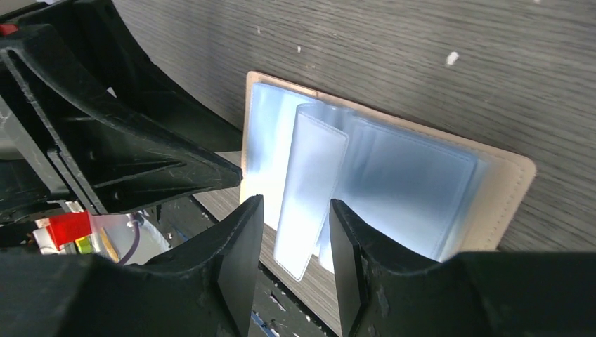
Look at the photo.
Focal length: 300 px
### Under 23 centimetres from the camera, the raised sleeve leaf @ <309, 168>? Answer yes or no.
Yes

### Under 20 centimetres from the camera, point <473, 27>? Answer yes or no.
Yes

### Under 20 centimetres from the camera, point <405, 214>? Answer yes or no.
Yes

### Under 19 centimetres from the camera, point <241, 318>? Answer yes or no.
Yes

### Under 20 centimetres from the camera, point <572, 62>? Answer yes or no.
Yes

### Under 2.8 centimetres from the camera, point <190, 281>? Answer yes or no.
No

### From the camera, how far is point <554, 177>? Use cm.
10.6 centimetres

